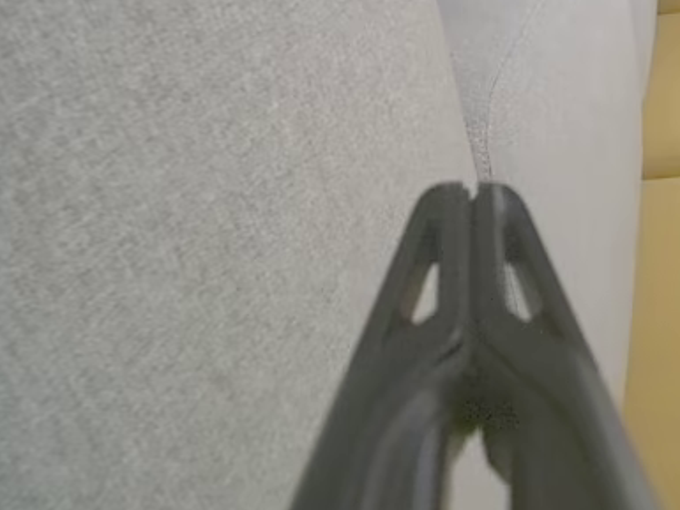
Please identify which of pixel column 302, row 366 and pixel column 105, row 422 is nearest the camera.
pixel column 105, row 422
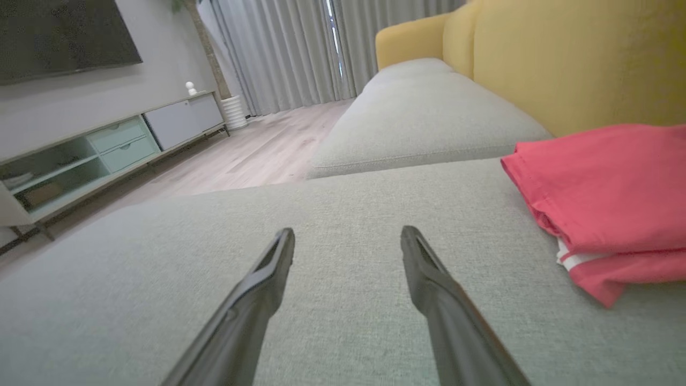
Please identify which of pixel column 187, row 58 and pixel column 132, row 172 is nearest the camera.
pixel column 132, row 172
